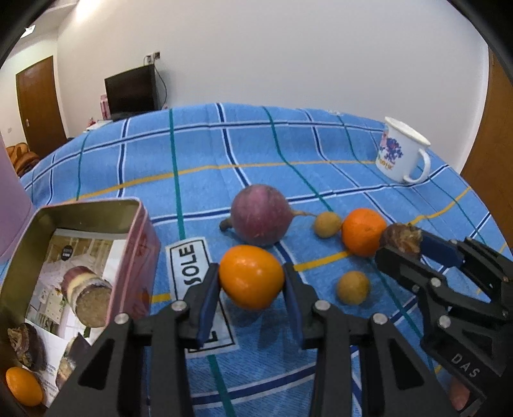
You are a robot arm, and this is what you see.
1. What would you say the width of the small orange fruit at pixel (252, 277) is?
a. 0.9 in
b. 1.4 in
b
2. When you look at this photo, can you tell me which of the two, the small orange fruit at pixel (252, 277) or the blue checked cloth, is positioned farther away from the camera that took it?
a. the blue checked cloth
b. the small orange fruit
a
3. Depth reading at the white mug?
a. 9.4 in
b. 14.6 in
a
4. Checking: how far is the small yellowish fruit at pixel (328, 222) from my camera right now?
a. 10.2 in
b. 15.8 in
c. 6.6 in
d. 24.3 in
c
5. how far apart the white mug at pixel (401, 147) and the small yellowish fruit at pixel (328, 222)
a. 9.0 in
b. 29.0 in
c. 16.2 in
a
